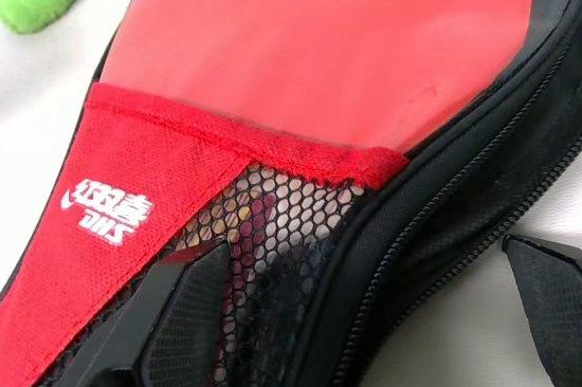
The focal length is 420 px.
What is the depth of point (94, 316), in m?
0.109
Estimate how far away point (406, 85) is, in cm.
10.8
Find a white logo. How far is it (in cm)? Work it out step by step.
Position in the image: (113, 210)
Edge pixels: (91, 231), (115, 188)
Apparent size = √((115 - 91)² + (231 - 188)²) = 49 px
Actual size ≈ 1.4 cm
Distance from the camera = focal length × actual size / apparent size = 420 × 1.4 / 49 = 12.0 cm
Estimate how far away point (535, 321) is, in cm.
9.0
